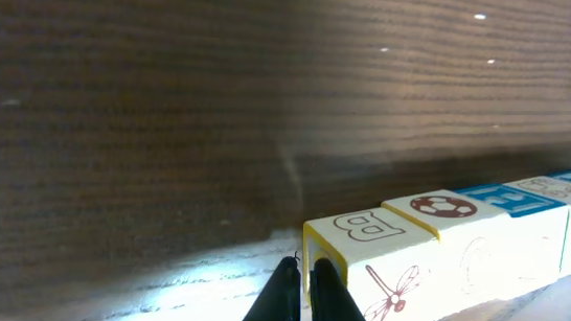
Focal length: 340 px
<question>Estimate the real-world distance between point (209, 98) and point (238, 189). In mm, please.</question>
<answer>Straight line: 28mm.</answer>
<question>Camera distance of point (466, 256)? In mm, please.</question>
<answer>That's 99mm.</answer>
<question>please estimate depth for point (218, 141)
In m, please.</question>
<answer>Depth: 0.097m.</answer>
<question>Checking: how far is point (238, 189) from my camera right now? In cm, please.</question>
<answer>10.2cm or so.</answer>
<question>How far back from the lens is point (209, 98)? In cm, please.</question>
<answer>That's 9.4cm.</answer>
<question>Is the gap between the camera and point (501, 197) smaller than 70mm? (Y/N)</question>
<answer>N</answer>
